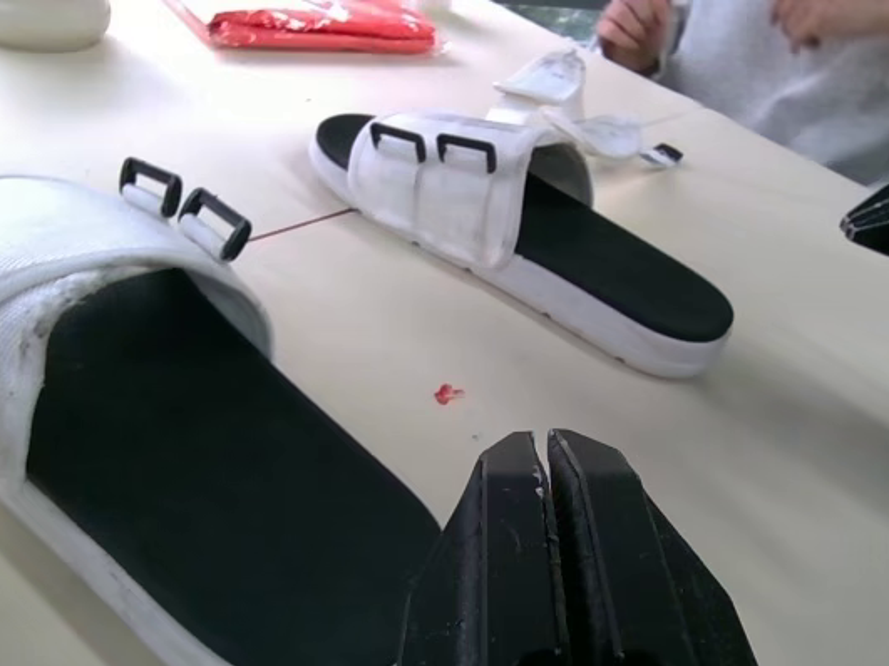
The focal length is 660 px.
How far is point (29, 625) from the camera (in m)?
0.162
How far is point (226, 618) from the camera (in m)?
0.157
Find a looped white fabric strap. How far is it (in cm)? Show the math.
Position in the image: (439, 176)
Opposite edges: (416, 241), (467, 117)
Apparent size = sqrt((467 - 416)**2 + (241 - 117)**2) = 134 px
Physical size ~ 6.4 cm
Distance = focal length * physical size / apparent size = 660 * 6.4 / 134 = 31.5 cm
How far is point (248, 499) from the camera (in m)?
0.181
